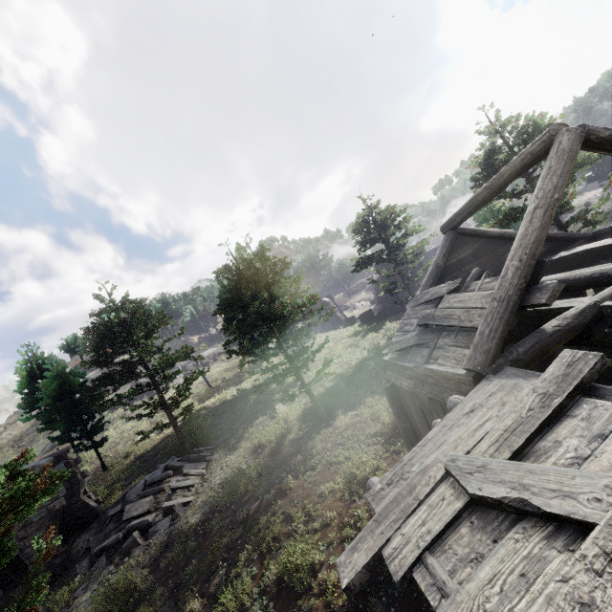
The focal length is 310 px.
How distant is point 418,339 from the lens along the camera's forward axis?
25.7 feet

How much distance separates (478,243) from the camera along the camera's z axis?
35.0 ft

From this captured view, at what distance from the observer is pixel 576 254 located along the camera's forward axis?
9.14m

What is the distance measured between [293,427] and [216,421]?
8.92 metres

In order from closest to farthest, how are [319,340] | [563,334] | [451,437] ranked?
[451,437], [563,334], [319,340]

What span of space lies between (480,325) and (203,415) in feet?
80.0

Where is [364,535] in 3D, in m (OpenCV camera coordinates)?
(0.73, 2.86, 3.81)

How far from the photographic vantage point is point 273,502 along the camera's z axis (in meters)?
10.6

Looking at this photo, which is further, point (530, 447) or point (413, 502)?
point (413, 502)

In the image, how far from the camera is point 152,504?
14125 millimetres

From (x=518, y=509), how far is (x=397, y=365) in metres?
5.65

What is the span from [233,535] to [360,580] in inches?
346

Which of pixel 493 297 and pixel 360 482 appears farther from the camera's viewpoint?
pixel 360 482

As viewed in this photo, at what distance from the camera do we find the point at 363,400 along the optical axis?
49.5ft

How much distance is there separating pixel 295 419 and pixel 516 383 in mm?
13743

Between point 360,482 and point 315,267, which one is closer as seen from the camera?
point 360,482

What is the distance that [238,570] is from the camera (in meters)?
8.88

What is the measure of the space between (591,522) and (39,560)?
10026 millimetres

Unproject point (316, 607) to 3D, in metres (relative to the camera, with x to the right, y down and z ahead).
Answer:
(0.23, 6.84, 6.93)

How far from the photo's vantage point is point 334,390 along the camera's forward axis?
59.9 feet

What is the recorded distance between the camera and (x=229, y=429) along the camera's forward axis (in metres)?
19.5

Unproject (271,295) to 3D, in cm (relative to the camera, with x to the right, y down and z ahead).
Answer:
(-158, -45, 1384)

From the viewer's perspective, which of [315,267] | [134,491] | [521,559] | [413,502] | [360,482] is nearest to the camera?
[521,559]
